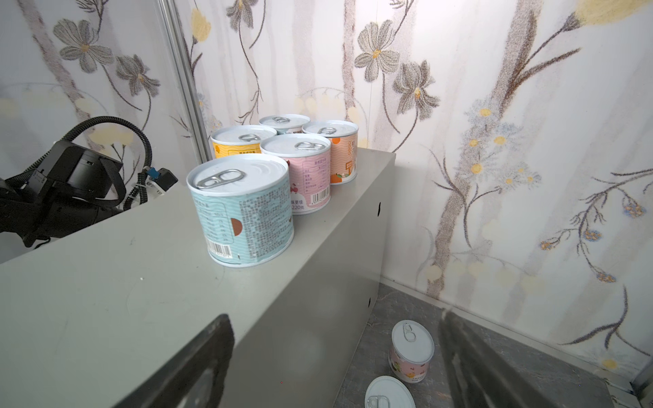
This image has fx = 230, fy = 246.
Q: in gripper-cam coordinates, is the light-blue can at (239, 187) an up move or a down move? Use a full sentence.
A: In the wrist camera image, pointing straight at the light-blue can at (239, 187) requires the gripper to move up.
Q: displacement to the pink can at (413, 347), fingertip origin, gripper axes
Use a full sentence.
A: The gripper-frame move from the fingertips to the pink can at (413, 347) is 14.5 cm right, 32.9 cm down and 19.4 cm forward.
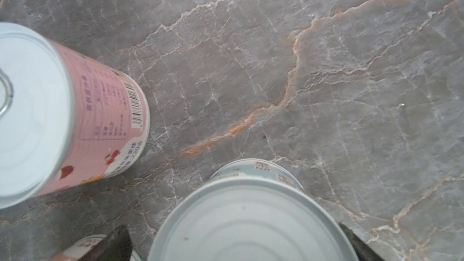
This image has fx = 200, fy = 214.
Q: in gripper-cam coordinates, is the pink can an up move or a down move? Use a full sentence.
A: In the wrist camera image, pointing straight at the pink can requires the gripper to move up.
